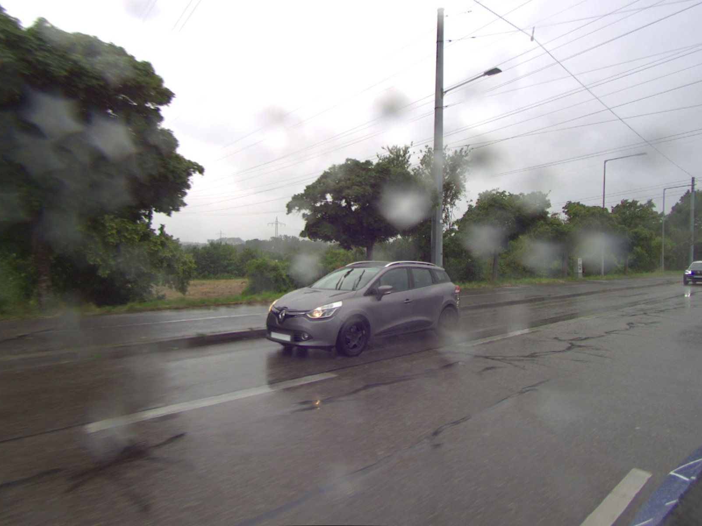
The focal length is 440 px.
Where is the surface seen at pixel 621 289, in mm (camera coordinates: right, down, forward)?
(13789, 1310, 22778)

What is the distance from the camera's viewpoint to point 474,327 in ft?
30.6

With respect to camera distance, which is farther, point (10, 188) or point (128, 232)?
point (128, 232)

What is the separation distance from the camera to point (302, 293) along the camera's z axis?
24.9 ft

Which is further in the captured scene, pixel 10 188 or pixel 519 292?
pixel 519 292

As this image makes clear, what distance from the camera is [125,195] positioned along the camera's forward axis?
397 inches

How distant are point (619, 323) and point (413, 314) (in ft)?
19.7

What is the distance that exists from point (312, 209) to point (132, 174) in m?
6.37

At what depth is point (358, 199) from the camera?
1468cm

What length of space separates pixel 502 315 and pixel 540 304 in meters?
4.23

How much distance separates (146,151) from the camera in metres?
9.37

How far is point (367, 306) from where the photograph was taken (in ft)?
22.8

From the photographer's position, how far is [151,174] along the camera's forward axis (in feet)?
31.3

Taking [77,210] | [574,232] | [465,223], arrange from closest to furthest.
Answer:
[77,210] < [465,223] < [574,232]

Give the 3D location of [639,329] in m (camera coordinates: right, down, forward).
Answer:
(6.20, 1.39, 9.65)

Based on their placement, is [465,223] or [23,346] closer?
[23,346]

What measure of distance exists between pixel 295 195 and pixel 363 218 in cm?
260

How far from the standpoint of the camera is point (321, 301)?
6915mm

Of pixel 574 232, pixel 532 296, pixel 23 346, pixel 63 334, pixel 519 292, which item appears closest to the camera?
pixel 23 346

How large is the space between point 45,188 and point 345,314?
6895mm

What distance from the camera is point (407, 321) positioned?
7.64m

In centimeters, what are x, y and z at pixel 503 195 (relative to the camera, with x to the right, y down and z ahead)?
(719, -307, 2083)

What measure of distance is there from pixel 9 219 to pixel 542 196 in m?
20.1
